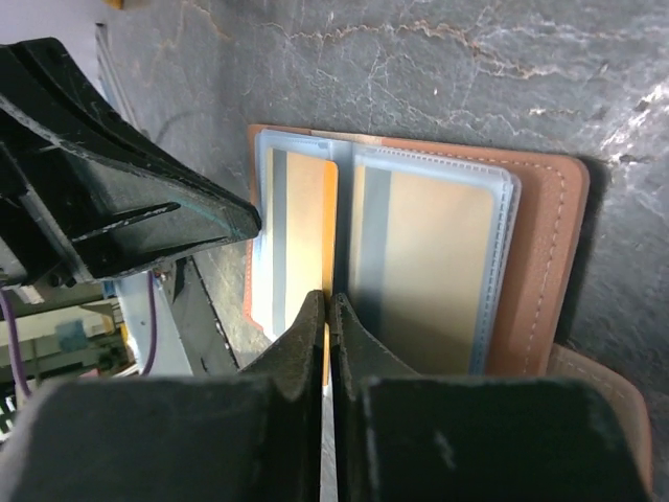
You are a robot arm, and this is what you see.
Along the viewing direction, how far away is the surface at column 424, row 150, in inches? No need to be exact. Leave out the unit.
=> 4
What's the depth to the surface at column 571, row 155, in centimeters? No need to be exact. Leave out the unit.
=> 8
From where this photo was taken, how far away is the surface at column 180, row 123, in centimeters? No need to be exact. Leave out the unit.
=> 30
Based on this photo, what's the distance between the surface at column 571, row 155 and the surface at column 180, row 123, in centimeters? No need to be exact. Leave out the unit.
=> 28
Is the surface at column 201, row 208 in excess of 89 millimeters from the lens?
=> Yes.
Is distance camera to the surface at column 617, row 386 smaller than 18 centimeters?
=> Yes.
